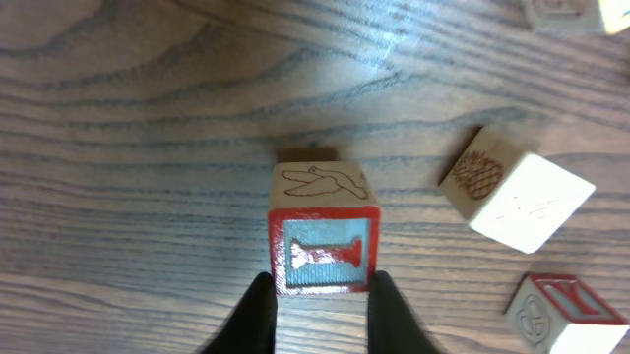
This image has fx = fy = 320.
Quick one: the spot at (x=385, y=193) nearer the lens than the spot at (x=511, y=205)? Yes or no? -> no
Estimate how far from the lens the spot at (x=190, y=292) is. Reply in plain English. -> Looks like 151mm.
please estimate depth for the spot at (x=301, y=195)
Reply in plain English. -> 94mm.
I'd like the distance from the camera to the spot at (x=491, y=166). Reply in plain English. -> It's roughly 109mm from the lens.
